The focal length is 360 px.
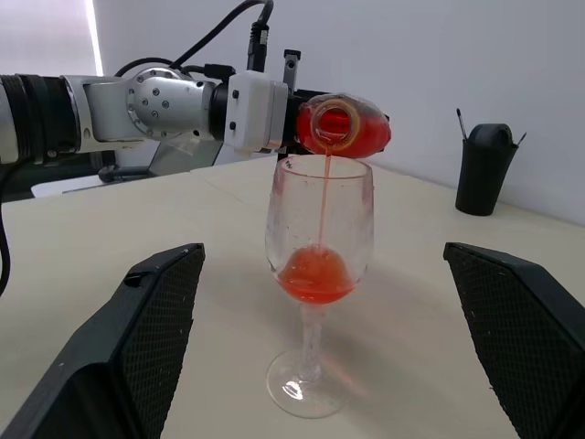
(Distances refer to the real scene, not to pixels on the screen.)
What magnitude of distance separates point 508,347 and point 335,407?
0.227 meters

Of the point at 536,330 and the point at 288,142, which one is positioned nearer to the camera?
the point at 536,330

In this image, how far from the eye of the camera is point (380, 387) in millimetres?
286

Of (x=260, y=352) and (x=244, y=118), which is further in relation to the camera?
(x=260, y=352)

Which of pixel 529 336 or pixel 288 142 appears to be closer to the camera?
pixel 529 336

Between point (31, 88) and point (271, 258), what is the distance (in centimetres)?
21.0

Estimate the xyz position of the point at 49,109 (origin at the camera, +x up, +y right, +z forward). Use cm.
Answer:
(8.2, -17.4, 26.3)

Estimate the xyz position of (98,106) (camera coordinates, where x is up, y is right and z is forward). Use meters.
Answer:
(0.089, -0.147, 0.280)

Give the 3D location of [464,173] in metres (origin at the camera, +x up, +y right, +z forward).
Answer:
(0.078, 0.301, 0.599)

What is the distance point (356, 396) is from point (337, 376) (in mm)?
22

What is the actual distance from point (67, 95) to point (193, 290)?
0.826 ft

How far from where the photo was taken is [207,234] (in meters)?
0.514

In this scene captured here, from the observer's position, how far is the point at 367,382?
0.291m

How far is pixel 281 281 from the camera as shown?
23.1cm

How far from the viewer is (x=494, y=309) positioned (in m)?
0.079

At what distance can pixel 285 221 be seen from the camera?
217 millimetres

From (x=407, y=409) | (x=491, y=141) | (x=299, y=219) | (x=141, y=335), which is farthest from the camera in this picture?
(x=491, y=141)

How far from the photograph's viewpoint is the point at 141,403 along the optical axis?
63mm

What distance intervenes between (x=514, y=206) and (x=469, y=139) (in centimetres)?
16.8

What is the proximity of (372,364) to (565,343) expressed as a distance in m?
0.269

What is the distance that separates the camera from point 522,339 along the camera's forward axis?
70 mm

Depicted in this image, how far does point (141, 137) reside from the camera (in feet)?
0.969

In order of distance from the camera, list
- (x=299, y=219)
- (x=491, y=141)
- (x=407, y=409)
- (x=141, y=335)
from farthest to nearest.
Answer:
(x=491, y=141) > (x=407, y=409) > (x=299, y=219) > (x=141, y=335)
